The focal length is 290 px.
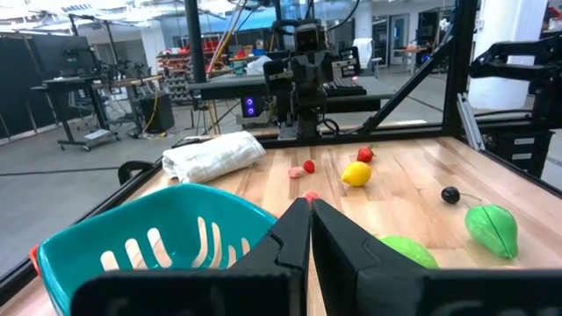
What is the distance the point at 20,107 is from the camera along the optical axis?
4207 millimetres

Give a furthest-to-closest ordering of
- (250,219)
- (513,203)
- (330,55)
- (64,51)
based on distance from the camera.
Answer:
(64,51)
(330,55)
(513,203)
(250,219)

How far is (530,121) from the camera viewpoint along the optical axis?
0.697 meters

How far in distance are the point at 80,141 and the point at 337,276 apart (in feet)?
15.664

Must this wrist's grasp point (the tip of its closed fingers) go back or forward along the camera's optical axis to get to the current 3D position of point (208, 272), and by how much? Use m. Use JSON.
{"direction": "back", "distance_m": 0.074}

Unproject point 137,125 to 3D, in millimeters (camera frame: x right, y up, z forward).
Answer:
(-2164, 528, 4189)

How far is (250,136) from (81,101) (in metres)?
4.919

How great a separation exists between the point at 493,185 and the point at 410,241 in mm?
296

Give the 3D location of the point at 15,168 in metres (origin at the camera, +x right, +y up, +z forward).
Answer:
(-3.234, -0.089, 3.393)

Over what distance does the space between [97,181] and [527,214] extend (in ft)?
10.909

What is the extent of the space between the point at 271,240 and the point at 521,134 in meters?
0.869

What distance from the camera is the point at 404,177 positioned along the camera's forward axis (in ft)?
1.805

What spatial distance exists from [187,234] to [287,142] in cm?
44.9

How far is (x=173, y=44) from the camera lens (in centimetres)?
482.6

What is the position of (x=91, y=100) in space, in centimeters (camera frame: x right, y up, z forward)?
(-279.0, 87.6, 409.6)

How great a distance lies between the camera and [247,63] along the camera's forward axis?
136.7 cm

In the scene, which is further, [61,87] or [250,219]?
[61,87]

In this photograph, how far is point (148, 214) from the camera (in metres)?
0.347

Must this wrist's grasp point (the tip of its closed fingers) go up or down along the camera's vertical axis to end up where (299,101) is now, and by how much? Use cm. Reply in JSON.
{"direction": "up", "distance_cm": 16.4}

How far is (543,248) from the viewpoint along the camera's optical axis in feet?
1.128

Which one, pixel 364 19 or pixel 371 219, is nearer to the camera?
pixel 371 219

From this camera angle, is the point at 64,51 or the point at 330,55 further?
the point at 64,51

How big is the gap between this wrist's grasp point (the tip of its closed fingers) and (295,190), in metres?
0.441

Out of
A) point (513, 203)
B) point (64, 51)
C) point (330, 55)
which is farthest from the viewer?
point (64, 51)

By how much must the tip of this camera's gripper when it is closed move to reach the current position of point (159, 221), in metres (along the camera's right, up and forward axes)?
(-0.166, -0.057, 0.245)

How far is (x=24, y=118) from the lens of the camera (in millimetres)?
4267

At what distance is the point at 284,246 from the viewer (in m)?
0.067
